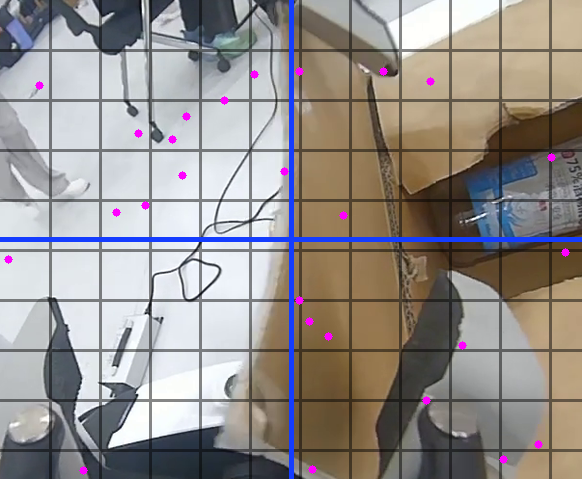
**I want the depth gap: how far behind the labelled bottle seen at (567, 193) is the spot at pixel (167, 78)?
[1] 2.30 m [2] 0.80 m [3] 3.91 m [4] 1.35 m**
[1]

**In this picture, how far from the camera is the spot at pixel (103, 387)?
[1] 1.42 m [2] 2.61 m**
[1]

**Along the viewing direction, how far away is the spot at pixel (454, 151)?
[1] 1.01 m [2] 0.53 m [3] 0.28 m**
[3]

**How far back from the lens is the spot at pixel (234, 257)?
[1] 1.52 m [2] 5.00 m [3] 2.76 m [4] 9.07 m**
[1]

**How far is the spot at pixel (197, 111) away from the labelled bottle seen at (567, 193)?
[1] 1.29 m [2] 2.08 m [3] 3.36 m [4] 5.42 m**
[2]

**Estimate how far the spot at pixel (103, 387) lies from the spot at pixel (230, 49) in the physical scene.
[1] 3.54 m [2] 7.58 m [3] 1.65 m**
[3]

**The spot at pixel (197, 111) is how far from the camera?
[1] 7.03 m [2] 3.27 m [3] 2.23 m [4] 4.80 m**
[3]

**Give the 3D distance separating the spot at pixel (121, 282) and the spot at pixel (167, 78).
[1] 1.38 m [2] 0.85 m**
[1]

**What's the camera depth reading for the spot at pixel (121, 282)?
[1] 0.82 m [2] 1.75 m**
[2]

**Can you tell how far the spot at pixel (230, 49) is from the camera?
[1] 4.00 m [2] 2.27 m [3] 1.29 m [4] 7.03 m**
[2]

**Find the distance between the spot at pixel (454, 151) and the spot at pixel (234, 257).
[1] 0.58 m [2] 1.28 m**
[2]

